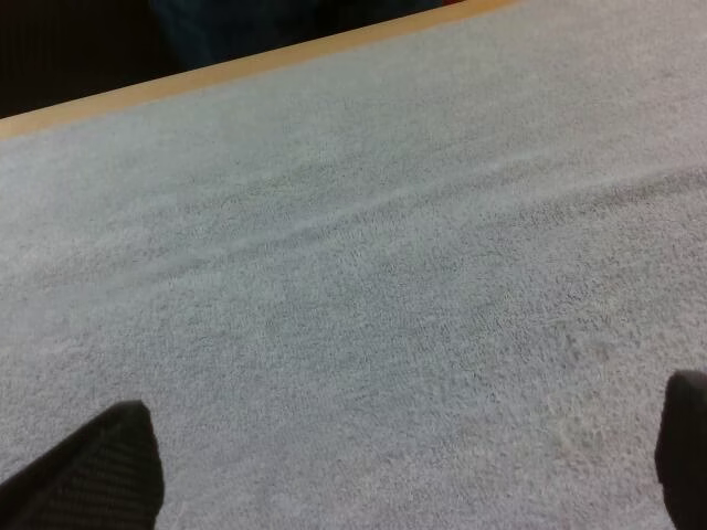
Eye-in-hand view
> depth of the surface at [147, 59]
Depth: 83.8 cm.
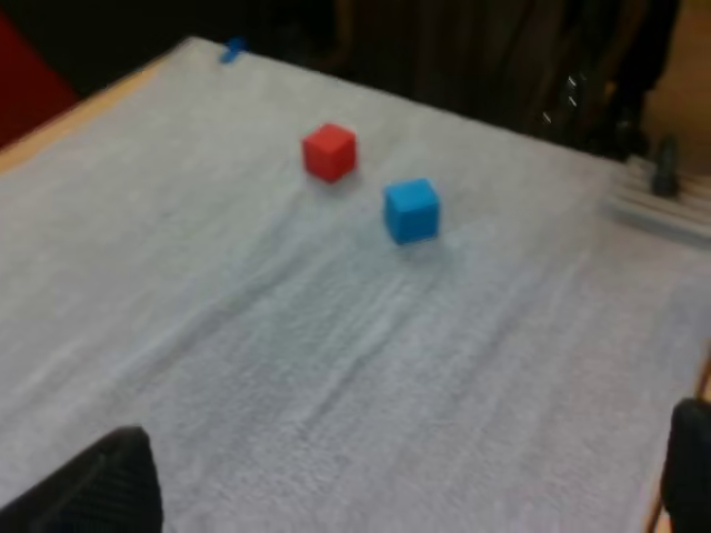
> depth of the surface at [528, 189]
Depth: 62.9 cm.
